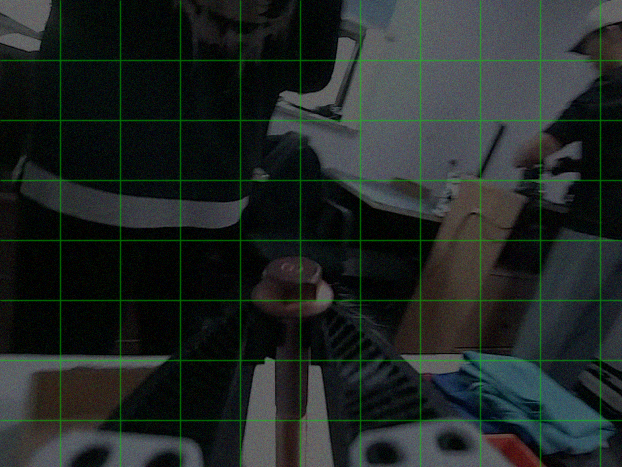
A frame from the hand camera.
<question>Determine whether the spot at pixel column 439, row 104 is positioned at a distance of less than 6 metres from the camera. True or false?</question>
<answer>true</answer>
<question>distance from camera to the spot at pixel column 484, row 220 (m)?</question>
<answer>about 1.72 metres</answer>
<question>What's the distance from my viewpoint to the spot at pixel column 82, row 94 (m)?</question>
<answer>about 0.44 metres</answer>
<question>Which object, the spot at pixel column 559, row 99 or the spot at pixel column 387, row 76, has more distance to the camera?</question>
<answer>the spot at pixel column 559, row 99</answer>
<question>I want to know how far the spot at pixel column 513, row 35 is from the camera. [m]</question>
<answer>about 2.43 metres</answer>
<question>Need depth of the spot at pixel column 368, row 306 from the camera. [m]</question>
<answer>about 2.31 metres</answer>
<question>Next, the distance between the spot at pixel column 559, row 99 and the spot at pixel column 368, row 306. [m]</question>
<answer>about 1.76 metres</answer>
